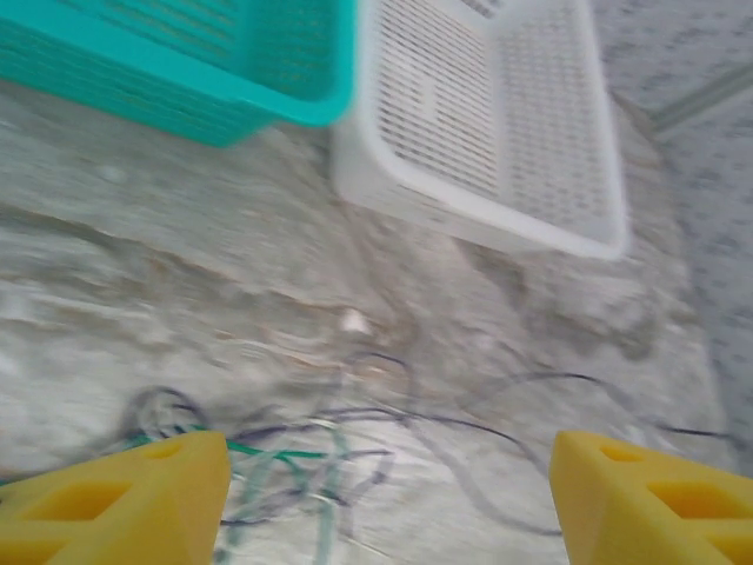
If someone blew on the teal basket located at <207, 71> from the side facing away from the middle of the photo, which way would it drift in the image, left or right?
right
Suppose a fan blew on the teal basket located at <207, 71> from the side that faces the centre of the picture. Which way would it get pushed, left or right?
left
